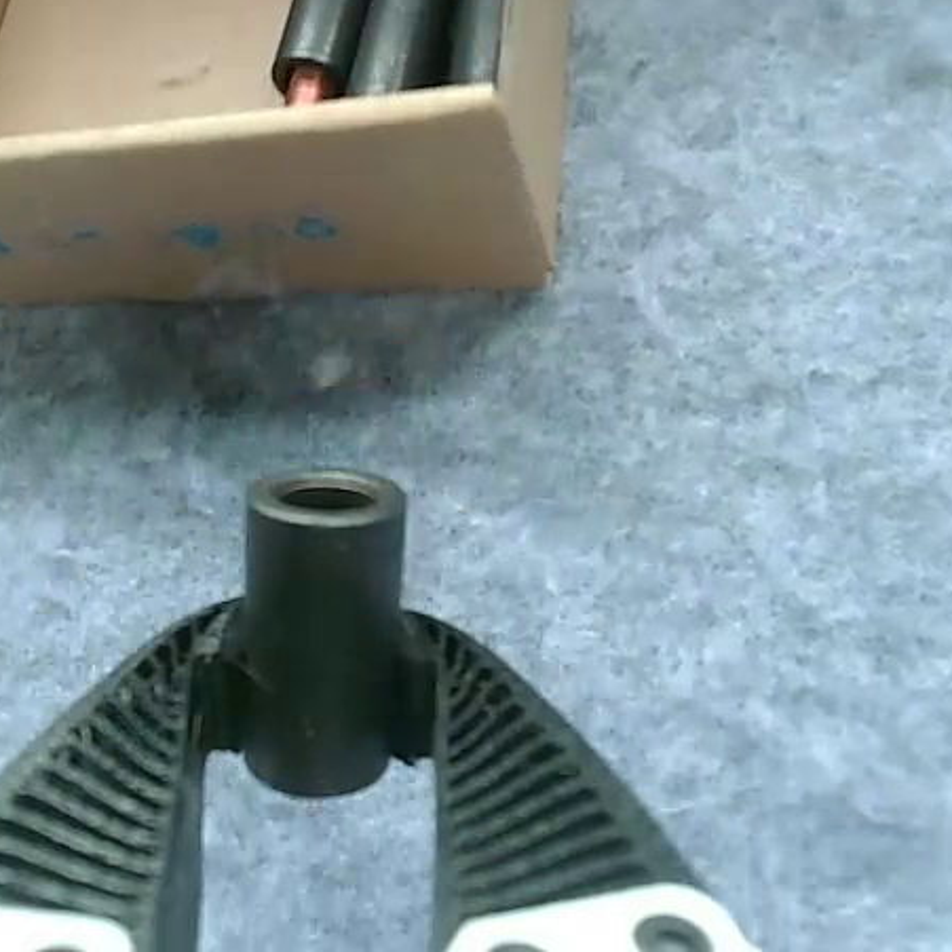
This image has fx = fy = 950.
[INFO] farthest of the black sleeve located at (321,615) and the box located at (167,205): The box.
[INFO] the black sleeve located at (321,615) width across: 2.1 centimetres.
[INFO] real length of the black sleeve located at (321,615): 3.7 centimetres.
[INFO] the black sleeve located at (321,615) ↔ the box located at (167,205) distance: 8.9 centimetres.
